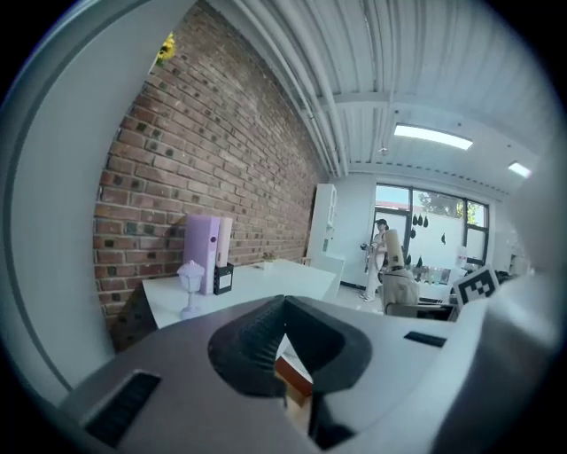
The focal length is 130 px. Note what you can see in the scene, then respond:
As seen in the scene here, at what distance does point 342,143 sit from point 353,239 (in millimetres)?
2067

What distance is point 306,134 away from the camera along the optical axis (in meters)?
1.727

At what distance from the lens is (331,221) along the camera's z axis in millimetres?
2307

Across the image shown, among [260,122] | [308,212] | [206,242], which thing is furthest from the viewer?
[308,212]

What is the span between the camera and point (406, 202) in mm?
2574

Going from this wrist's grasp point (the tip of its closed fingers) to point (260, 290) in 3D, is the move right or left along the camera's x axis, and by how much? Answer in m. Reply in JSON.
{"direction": "left", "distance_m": 0.125}

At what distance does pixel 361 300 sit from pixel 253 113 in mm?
3175

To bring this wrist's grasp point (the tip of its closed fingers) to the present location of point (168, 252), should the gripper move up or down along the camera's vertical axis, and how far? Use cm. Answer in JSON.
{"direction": "down", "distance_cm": 6.8}

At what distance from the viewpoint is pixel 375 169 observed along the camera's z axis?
2.703 metres

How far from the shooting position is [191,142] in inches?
21.28

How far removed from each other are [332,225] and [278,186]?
1552mm

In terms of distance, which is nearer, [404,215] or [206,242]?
[206,242]

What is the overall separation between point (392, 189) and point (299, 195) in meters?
2.748

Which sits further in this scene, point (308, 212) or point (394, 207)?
point (394, 207)

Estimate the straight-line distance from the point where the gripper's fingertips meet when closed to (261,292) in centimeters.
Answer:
62.1

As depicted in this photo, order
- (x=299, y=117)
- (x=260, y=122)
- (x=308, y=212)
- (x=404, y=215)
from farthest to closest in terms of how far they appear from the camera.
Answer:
(x=404, y=215) → (x=308, y=212) → (x=299, y=117) → (x=260, y=122)

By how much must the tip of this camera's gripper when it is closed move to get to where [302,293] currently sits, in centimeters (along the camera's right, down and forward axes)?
(10.7, 32.7, 60.2)

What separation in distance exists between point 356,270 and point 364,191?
1.904 meters

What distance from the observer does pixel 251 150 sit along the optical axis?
90.8 centimetres

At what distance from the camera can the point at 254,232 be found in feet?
3.566

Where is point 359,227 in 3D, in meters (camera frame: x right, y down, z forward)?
(1.789, 0.001, 2.862)

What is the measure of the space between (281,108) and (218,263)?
1535 millimetres

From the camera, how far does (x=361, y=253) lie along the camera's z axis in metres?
2.782

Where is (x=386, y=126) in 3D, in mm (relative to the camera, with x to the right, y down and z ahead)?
(1680, -1629, 1514)

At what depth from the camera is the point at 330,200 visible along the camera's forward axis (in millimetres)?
2117

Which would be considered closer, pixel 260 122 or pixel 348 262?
pixel 260 122

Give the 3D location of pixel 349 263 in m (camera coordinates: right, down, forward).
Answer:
(1.560, 0.847, 2.860)
